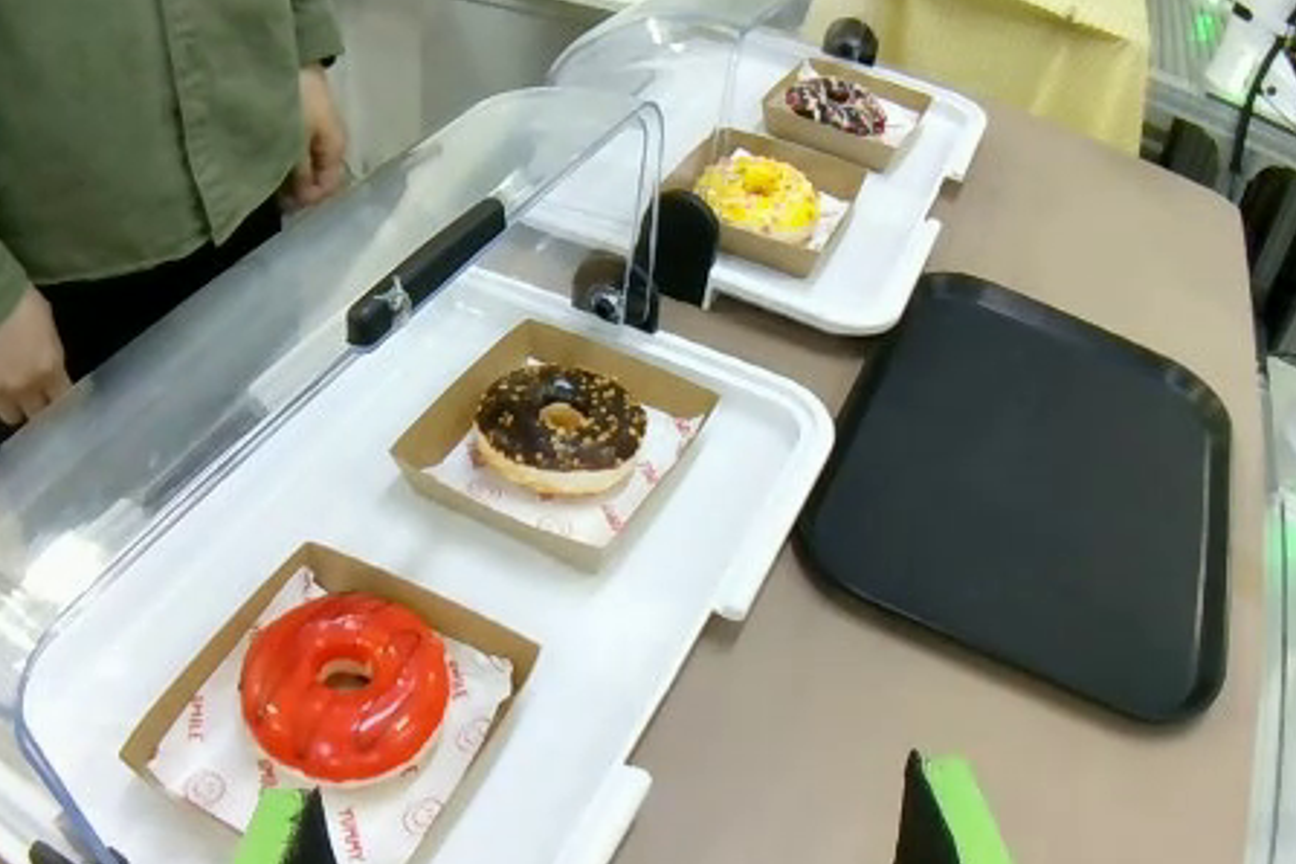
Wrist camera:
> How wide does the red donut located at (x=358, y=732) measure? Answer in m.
Approximately 0.089 meters.
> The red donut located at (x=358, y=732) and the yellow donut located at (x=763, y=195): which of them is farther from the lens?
The yellow donut.
